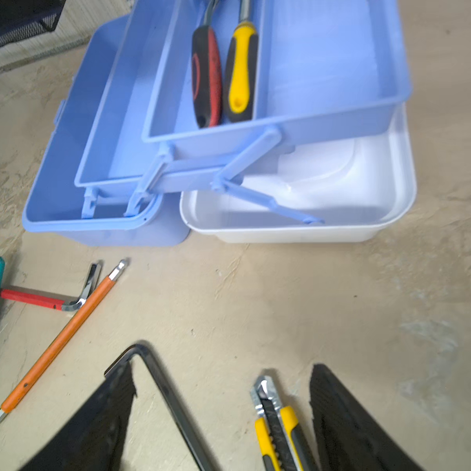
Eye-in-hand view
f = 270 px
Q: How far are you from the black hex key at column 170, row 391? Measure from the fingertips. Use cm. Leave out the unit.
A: 14.9
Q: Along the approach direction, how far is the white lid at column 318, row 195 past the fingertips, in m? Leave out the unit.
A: 0.157
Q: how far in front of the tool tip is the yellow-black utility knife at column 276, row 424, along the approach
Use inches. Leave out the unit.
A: 1.7
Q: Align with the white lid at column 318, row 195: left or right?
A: right
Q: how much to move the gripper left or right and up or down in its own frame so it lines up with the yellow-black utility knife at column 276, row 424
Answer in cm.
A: right 3.9, down 10.2
